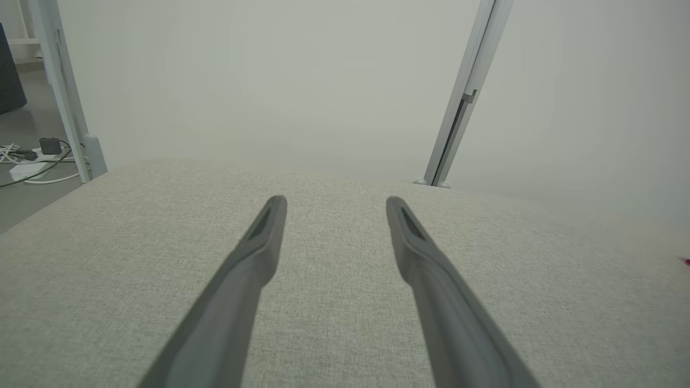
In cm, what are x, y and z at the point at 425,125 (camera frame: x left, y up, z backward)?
(-21.1, 16.1, -69.7)

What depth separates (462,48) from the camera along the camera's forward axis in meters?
0.607

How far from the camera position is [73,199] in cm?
30.6

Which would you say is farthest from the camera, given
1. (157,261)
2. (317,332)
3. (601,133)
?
(601,133)

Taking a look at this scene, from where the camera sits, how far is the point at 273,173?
16.46 inches

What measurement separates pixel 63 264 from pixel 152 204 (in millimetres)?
104

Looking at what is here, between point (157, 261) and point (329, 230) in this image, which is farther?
point (329, 230)

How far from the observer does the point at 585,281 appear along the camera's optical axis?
0.912 ft

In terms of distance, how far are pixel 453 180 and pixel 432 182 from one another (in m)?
0.062

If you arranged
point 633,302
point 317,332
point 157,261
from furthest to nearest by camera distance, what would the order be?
1. point 633,302
2. point 157,261
3. point 317,332

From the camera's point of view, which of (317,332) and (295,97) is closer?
(317,332)

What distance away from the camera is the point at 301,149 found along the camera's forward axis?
74.0cm

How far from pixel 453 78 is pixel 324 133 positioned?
35.1 cm

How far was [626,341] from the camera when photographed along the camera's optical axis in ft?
0.711

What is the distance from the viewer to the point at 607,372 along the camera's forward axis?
0.632 feet

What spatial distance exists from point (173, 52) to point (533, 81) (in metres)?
0.885

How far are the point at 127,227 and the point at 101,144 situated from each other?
718mm

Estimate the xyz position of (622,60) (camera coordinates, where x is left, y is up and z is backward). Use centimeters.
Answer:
(-67.0, 30.5, -59.8)

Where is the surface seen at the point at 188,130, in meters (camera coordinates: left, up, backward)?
(0.436, 0.156, -0.725)

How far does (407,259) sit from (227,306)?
5.1 centimetres

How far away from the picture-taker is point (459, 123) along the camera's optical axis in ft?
2.294

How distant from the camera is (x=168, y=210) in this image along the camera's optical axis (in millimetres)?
299

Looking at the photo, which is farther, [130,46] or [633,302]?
[130,46]
